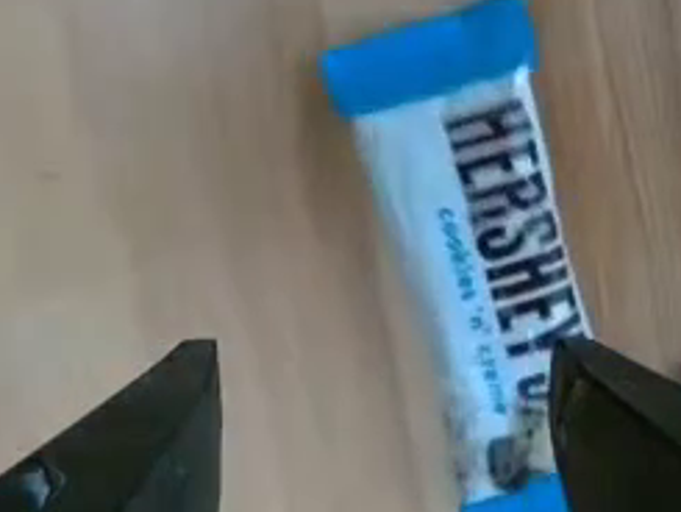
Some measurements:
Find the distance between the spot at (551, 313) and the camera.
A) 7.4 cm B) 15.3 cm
B
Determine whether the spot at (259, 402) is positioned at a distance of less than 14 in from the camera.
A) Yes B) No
A
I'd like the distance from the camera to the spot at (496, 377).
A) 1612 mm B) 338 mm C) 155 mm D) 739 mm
C
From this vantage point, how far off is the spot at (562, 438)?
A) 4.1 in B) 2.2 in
A
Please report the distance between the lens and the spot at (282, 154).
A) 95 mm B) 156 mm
B
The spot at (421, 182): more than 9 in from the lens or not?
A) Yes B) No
B
